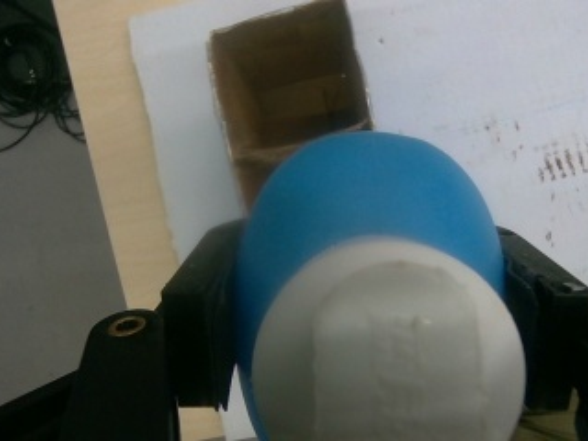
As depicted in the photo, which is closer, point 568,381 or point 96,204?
point 568,381

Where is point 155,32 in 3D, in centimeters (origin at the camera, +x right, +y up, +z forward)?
(-15.9, 21.7, 46.7)

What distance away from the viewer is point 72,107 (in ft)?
3.885

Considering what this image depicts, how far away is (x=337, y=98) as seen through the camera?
1.427 ft

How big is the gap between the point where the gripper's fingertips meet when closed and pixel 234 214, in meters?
0.362

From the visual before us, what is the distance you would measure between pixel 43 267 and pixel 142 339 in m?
1.392

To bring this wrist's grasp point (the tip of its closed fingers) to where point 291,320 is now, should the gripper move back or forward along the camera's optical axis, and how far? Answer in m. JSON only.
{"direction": "back", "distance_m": 0.049}

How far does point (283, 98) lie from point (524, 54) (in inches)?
10.43

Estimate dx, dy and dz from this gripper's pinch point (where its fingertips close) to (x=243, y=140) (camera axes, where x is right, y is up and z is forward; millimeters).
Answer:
(-55, 69, 196)

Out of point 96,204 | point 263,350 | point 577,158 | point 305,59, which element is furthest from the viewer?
point 96,204

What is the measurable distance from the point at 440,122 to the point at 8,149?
51.42 inches

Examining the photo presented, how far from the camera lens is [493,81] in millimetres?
419

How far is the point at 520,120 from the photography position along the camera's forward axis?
417mm

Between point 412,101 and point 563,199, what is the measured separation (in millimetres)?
196

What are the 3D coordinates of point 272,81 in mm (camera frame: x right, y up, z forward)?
(-22, 146, 422)

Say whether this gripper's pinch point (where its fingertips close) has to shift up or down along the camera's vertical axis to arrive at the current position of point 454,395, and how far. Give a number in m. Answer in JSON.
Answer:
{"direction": "down", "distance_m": 0.018}

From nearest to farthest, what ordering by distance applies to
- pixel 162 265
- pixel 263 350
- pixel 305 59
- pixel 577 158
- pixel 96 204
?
pixel 263 350
pixel 305 59
pixel 577 158
pixel 162 265
pixel 96 204

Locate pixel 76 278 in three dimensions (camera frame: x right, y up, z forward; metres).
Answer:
(-0.652, -0.174, 1.235)

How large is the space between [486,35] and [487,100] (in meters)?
0.069

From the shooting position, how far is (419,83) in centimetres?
42.8

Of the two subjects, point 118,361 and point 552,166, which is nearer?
point 118,361

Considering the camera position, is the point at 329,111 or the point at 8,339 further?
the point at 8,339

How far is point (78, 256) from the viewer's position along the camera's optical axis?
123.0 cm

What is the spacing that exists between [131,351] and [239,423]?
458 millimetres

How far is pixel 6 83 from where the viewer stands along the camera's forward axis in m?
1.178

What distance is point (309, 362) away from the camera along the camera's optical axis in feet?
0.198

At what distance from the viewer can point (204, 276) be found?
0.081 m
